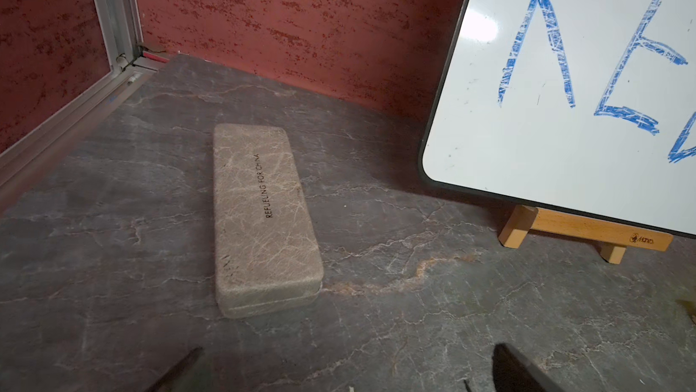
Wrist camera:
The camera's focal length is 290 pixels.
the grey case seen at <262, 218> est. width:
64 millimeters
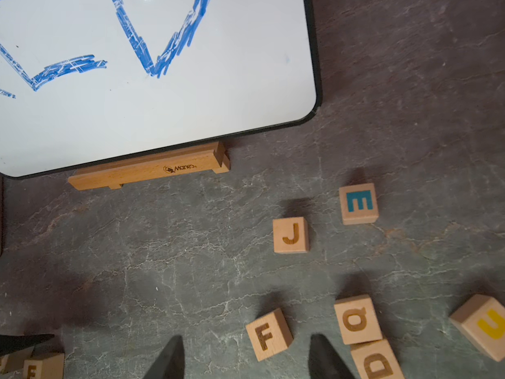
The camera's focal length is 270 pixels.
the lettered cube seen at <357, 320> est. width:
30 millimeters
